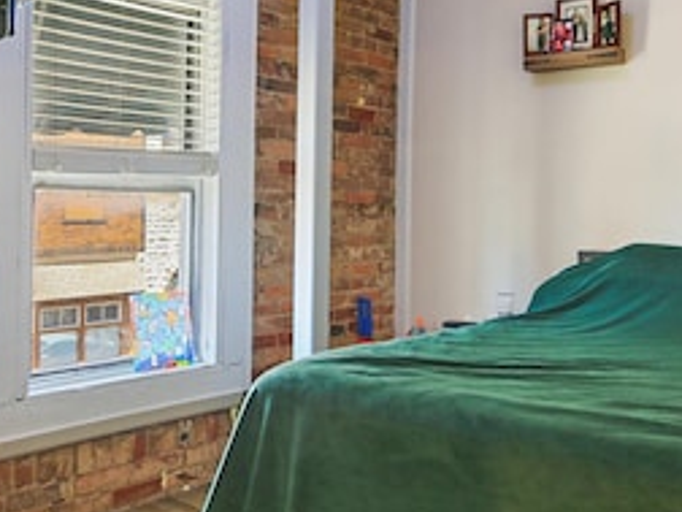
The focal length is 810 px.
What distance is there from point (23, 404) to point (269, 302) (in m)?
1.19

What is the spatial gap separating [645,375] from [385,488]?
0.73 meters

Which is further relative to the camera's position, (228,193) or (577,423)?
(228,193)

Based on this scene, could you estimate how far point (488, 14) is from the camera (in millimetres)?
3822

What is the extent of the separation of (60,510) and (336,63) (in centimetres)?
222

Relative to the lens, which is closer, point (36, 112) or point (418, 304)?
point (36, 112)

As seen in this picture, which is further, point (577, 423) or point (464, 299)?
point (464, 299)

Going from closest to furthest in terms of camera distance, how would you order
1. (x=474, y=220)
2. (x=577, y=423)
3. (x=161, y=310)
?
1. (x=577, y=423)
2. (x=161, y=310)
3. (x=474, y=220)

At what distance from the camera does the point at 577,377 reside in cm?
185

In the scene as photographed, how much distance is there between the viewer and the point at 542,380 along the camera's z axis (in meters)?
1.80

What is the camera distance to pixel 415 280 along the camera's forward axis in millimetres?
4171

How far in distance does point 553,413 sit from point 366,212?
2.58 m

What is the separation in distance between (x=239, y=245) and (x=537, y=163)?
1419 mm

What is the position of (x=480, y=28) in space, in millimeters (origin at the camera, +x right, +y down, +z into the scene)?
(678, -1112, 3854)

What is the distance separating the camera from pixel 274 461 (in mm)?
1741

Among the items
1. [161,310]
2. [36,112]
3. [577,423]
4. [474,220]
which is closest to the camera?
[577,423]

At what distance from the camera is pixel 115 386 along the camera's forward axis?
2.98 meters

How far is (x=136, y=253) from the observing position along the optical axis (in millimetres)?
3156

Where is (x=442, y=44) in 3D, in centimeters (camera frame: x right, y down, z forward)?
(51, -107, 400)

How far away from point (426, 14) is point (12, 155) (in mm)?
2267

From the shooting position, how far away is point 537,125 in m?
3.69

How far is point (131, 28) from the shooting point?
3.03 meters

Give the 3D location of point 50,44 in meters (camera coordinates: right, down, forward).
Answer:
(-1.01, -0.74, 2.76)
